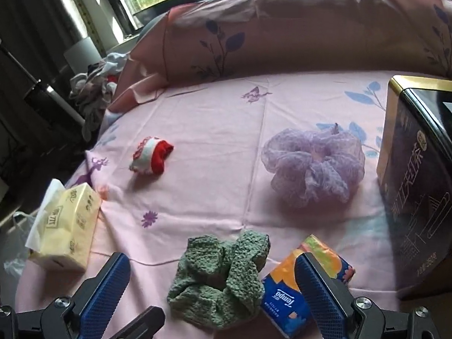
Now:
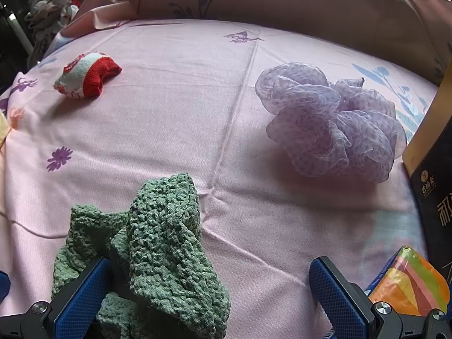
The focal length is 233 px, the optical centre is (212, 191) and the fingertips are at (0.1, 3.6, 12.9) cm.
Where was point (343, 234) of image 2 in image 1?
[322, 239]
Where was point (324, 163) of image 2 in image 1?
[303, 200]
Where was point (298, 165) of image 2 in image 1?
[290, 203]
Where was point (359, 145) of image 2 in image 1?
[323, 185]
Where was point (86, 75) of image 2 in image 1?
[151, 159]
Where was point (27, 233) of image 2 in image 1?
[139, 264]
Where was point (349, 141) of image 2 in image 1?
[317, 183]
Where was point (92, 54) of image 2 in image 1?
[150, 141]
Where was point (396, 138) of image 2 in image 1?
[356, 169]
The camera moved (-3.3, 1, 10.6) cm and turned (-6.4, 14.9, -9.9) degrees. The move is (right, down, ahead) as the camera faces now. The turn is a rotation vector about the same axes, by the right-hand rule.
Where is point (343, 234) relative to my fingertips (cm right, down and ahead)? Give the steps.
Same point in image 1: (322, 239)
Lens distortion: large, but it has little effect on this depth
Without the rotation = (322, 239) rotated by (6.4, -14.9, 9.9) degrees = (247, 221)
Disparity in x = 247 − 343 = -96 px
Pixels from centre = 247 − 212 = 35 px
Depth = (focal length × move right − pixels from centre × move ahead) / disparity = (233 × (-3.3) − 35 × 10.6) / (-96) = (-768.9 − 371) / (-96) = -1139.9 / (-96) = 11.9 cm
Right of the camera ≈ 7.7 cm
Down from the camera ≈ 2.5 cm
Offset = (right, down, depth) − fingertips = (7.7, 2.5, 11.9) − (0.1, 3.6, 12.9) = (7.6, -1.1, -1.0) cm
Between the fingers? no
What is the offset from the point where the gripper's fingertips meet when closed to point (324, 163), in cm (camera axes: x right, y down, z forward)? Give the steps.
Same point in image 1: (303, 200)
Lens distortion: large, but it has little effect on this depth
Without the rotation = (303, 200) rotated by (6.4, -14.9, 9.9) degrees = (238, 184)
Disparity in x = 238 − 324 = -86 px
Pixels from centre = 238 − 212 = 26 px
Depth = (focal length × move right − pixels from centre × move ahead) / disparity = (233 × (-3.3) − 26 × 10.6) / (-86) = (-768.9 − 275.6) / (-86) = -1044.5 / (-86) = 12.1 cm
Right of the camera ≈ 6.4 cm
Down from the camera ≈ -1.6 cm
Offset = (right, down, depth) − fingertips = (6.4, -1.6, 12.1) − (0.1, 3.6, 12.9) = (6.3, -5.2, -0.8) cm
Between the fingers? no
